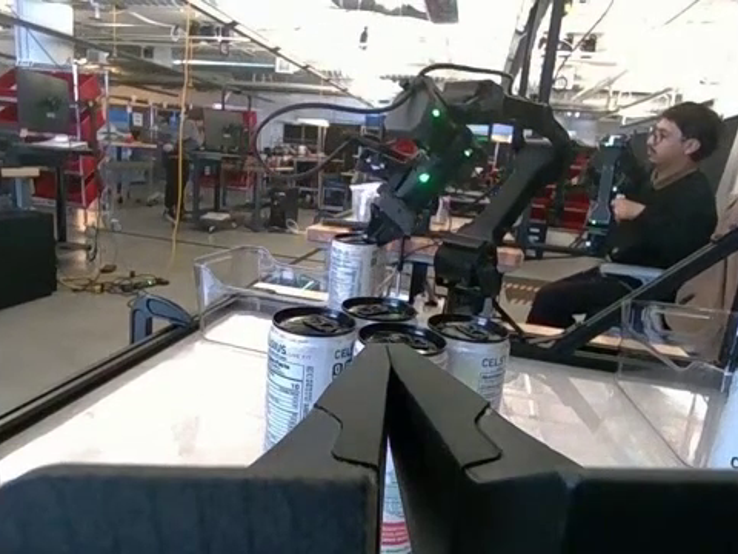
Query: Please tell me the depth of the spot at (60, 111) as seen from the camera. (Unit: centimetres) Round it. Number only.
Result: 407
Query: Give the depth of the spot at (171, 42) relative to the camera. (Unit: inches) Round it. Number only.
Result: 183
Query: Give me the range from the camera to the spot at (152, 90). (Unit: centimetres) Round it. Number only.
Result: 476
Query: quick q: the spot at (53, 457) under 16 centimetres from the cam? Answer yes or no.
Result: No
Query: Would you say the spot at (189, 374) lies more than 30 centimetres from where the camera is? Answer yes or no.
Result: Yes
